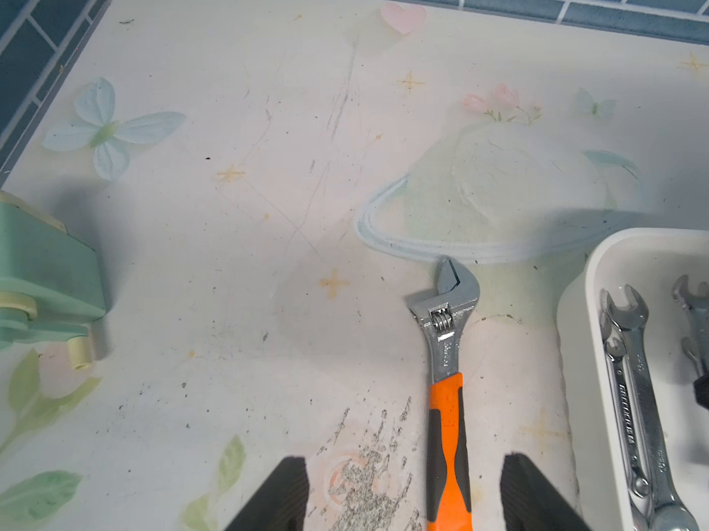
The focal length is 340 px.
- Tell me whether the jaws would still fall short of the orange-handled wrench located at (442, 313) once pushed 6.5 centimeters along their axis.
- Yes
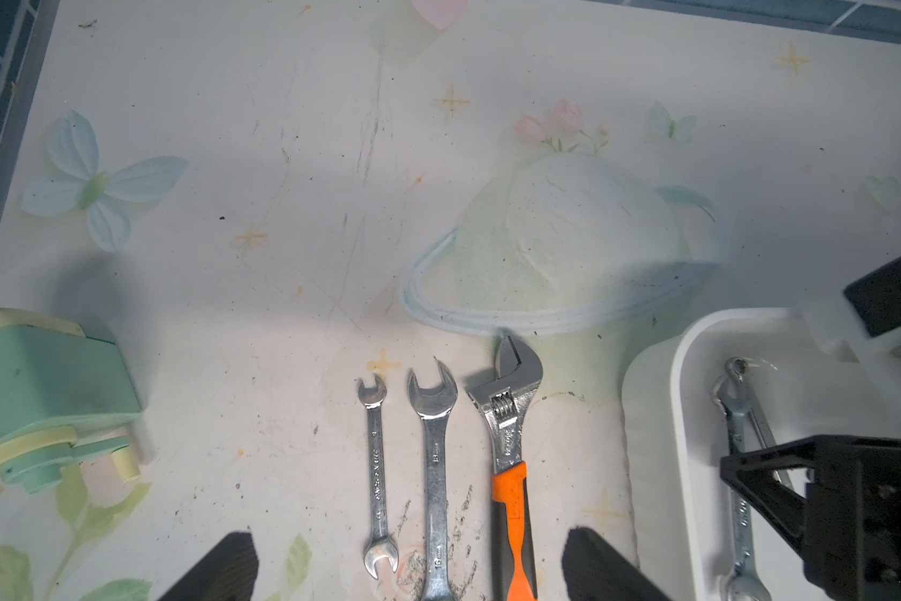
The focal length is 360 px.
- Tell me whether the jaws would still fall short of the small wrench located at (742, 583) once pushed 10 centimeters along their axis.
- No
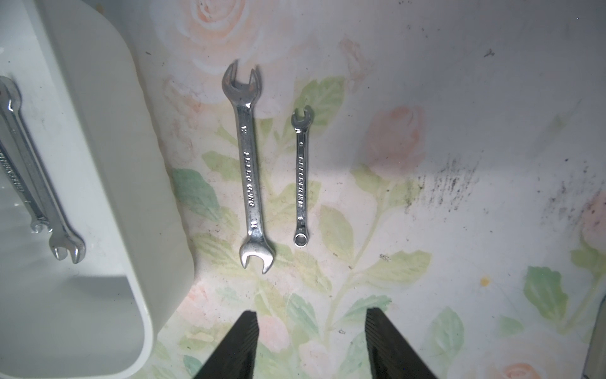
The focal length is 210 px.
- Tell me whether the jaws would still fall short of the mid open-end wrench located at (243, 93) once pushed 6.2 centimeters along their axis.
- Yes
